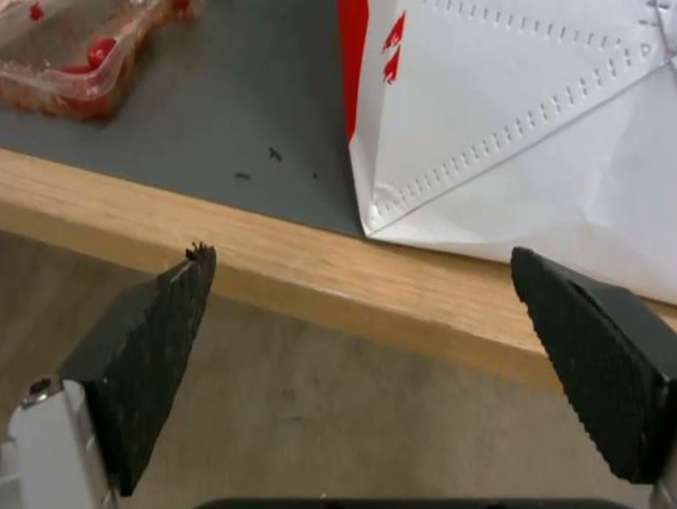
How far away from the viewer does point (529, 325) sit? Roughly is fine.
approximately 18 cm
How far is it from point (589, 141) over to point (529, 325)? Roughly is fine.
approximately 7 cm
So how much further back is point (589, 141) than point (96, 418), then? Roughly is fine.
approximately 8 cm
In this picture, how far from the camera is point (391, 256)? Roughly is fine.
approximately 20 cm
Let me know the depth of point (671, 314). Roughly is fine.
approximately 18 cm
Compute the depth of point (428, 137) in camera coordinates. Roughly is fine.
approximately 17 cm
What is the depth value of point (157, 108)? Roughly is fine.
approximately 26 cm
